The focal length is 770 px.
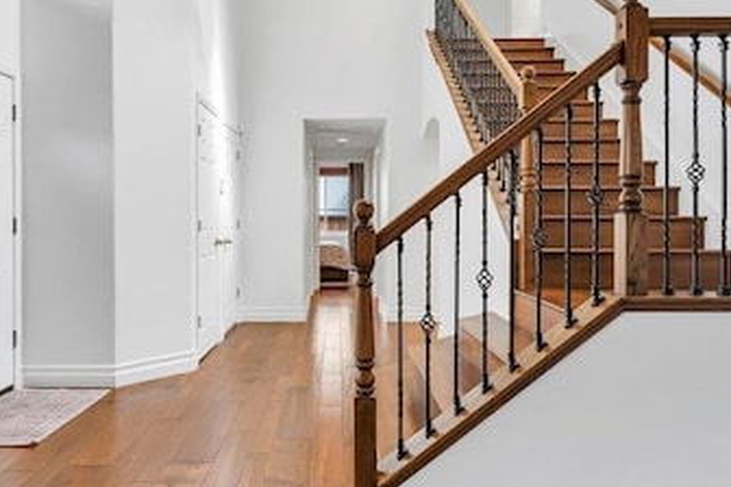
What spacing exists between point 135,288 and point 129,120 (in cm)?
117

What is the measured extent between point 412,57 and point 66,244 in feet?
15.5

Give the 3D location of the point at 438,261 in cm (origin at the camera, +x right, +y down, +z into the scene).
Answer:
(72, 18, 771)

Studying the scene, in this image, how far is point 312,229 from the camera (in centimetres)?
1124

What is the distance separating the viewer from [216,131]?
6.92 meters

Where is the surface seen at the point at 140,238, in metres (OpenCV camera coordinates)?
(-1.58, -0.04, 5.37)

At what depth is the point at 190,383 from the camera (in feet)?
17.7

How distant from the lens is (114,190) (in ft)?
17.0

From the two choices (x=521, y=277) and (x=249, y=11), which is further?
(x=249, y=11)

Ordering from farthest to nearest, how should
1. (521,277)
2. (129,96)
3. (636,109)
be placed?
(129,96)
(521,277)
(636,109)

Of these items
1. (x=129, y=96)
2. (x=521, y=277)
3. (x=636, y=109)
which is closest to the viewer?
(x=636, y=109)

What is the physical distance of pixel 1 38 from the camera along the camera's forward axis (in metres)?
4.90

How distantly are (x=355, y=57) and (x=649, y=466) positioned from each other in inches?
261

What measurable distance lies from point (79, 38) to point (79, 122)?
1.91ft

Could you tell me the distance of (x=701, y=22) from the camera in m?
2.71

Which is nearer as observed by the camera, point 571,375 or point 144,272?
point 571,375

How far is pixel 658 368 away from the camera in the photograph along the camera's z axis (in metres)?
2.69

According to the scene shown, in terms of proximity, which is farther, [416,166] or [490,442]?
[416,166]

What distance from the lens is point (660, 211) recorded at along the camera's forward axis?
453 centimetres

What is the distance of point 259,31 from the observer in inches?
337

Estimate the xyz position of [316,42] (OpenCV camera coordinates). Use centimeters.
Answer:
(-56, -226, 859)

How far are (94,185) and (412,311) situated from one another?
15.0ft

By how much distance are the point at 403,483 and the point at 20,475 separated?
1911mm
